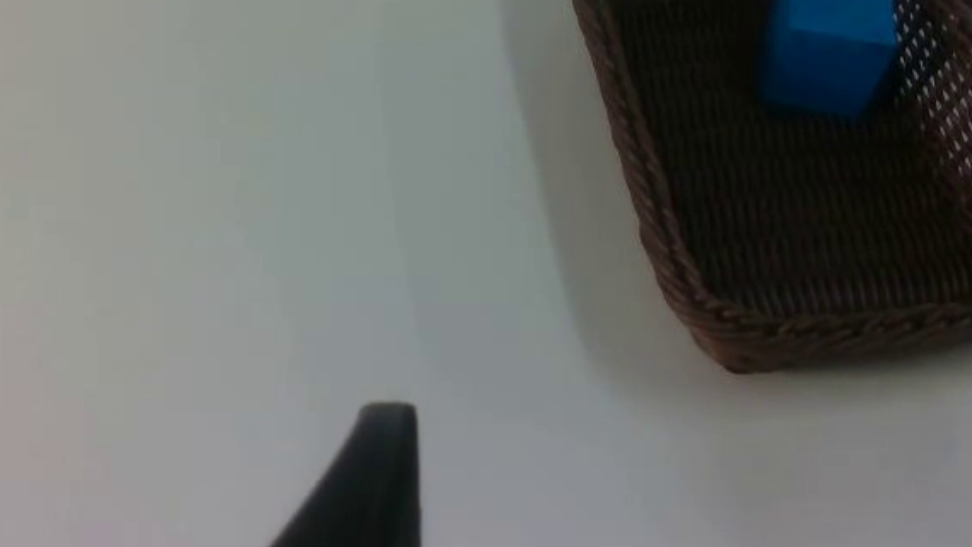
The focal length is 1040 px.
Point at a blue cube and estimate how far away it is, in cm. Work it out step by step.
Pixel: (832, 41)
Opposite edges: (767, 30), (895, 53)
Apparent size = sqrt((895 - 767)^2 + (53 - 30)^2) = 130 px
Actual size ≈ 5.9 cm
Depth = focal length * actual size / apparent size = 1040 * 5.9 / 130 = 47.2 cm
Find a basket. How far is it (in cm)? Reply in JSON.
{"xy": [805, 238], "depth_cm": 48.3}
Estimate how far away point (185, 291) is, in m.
0.48
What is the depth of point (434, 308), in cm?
47.0
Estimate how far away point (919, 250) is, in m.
0.48
